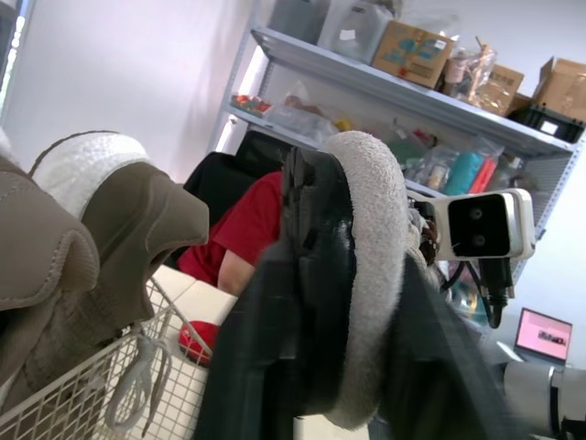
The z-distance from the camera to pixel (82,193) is 7.9 in.
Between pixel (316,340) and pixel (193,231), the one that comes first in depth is pixel (316,340).
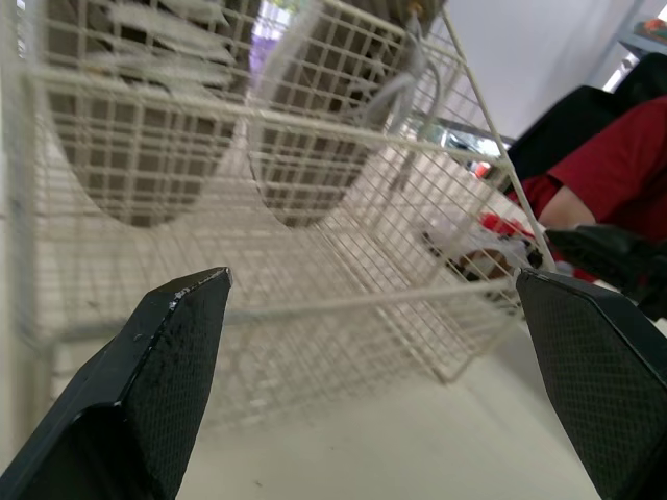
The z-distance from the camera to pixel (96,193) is 7.5 in.
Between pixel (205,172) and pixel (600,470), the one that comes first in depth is pixel (600,470).
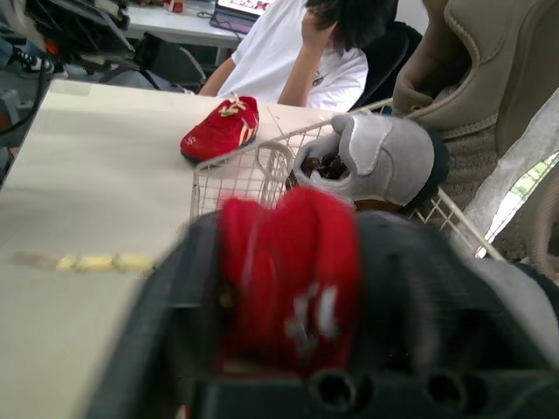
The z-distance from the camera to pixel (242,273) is 2.7 in.
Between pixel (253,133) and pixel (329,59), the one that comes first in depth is pixel (253,133).
